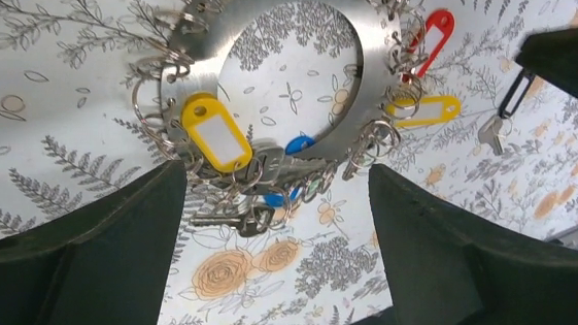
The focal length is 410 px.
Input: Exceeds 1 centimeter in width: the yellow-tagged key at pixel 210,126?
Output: yes
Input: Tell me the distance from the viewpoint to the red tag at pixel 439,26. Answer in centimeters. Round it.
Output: Roughly 25 centimeters.
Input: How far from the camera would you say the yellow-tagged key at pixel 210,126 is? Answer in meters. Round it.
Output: About 0.20 meters from the camera.
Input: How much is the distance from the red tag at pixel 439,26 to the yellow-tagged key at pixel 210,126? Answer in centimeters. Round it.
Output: My estimate is 16 centimeters.
